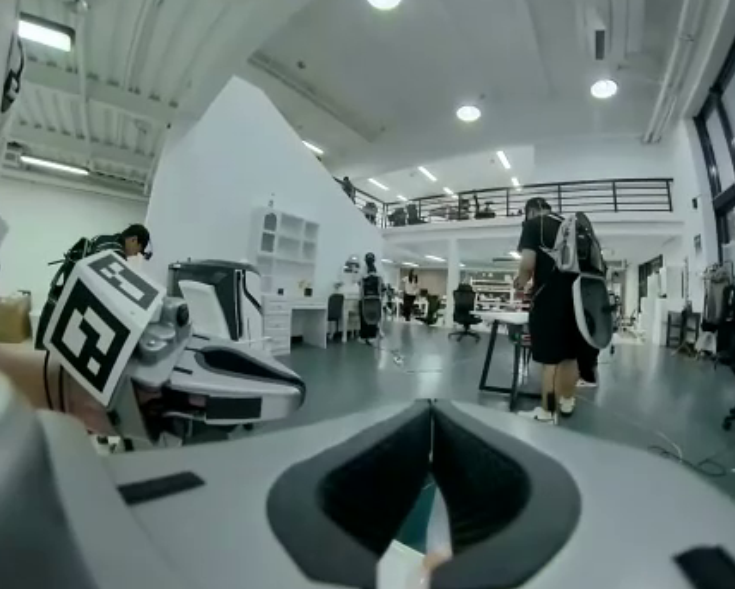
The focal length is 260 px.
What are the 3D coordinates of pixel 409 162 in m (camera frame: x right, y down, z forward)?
(1.172, -4.093, 7.347)

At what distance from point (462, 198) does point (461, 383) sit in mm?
5673

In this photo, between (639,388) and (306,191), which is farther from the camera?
(306,191)

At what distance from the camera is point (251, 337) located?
2.44 meters

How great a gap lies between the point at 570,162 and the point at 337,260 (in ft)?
19.51

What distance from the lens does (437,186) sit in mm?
8155

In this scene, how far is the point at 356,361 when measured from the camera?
3463 mm

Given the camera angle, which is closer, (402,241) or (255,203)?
(255,203)

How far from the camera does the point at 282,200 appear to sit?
12.653 ft

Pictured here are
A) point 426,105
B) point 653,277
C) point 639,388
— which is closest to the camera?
point 639,388

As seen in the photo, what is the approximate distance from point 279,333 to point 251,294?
119.3 centimetres

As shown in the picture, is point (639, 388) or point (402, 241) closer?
point (639, 388)

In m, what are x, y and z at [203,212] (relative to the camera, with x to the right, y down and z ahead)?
(-1.966, -0.915, 2.864)

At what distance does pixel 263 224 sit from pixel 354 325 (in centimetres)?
237.3

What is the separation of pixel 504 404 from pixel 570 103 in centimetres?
678.7

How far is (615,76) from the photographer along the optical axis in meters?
2.57

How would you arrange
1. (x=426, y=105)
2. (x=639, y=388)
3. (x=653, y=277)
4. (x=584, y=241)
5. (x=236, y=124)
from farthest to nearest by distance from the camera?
(x=426, y=105), (x=653, y=277), (x=236, y=124), (x=639, y=388), (x=584, y=241)

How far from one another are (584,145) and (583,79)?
1.63 meters

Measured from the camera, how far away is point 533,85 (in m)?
3.91

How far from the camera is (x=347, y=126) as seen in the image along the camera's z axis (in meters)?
6.90

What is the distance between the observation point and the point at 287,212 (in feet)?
12.61

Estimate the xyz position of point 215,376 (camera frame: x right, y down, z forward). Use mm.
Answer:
(-118, 63, 193)

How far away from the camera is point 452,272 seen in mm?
6326
